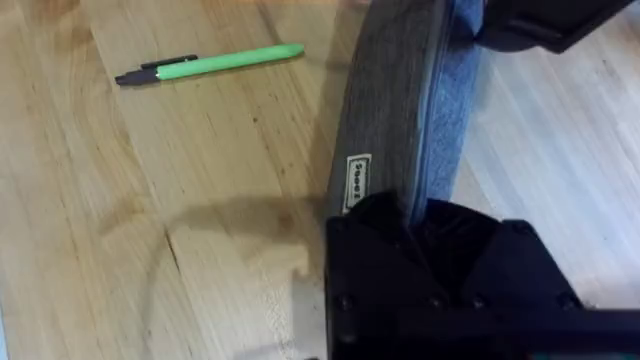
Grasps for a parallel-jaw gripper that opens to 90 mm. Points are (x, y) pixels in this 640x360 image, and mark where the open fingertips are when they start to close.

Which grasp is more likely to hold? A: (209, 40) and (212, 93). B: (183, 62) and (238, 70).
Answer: A

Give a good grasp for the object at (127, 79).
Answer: [[207, 48], [213, 86]]

